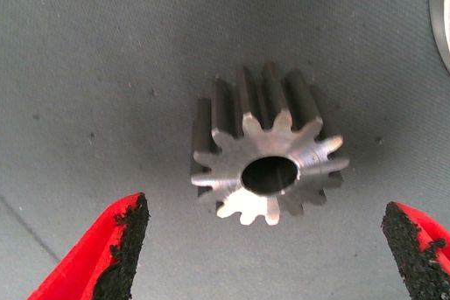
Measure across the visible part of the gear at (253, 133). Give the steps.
Physical span ≈ 4.3 cm
Opposite edges: (228, 83), (294, 215)
Span in the image = √((294 - 228)² + (215 - 83)²) = 148 px
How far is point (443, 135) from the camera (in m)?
0.119
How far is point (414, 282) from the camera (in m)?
0.080
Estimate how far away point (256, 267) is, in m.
0.164
